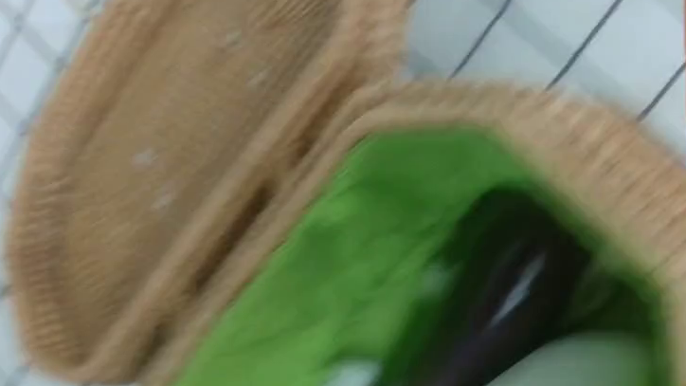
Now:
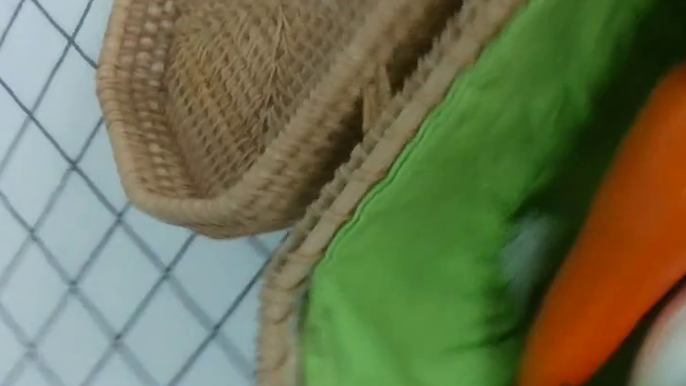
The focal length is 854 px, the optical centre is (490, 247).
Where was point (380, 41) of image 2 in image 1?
[181, 262]
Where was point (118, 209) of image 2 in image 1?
hidden
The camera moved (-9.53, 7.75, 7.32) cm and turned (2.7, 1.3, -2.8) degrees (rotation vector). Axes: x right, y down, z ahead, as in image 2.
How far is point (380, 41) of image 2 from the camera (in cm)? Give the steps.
In image 1: (181, 262)
Lens distortion: small
Without the rotation = (181, 262) rotated by (-2.7, -1.3, 2.8) degrees = (157, 287)
Shift in y = 287 - 41 = 246 px
Pixels from centre = 287 - 247 = 40 px
Depth = (focal length * move down - pixels from centre * move ahead) / shift = (854 * 7.75 - 40 * 7.32) / 246 = (6618.5 - 292.8) / 246 = 6325.7 / 246 = 25.7 cm
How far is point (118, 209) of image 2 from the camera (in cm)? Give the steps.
In image 1: hidden, so can't triangulate
Estimated depth ≈ 43.6 cm
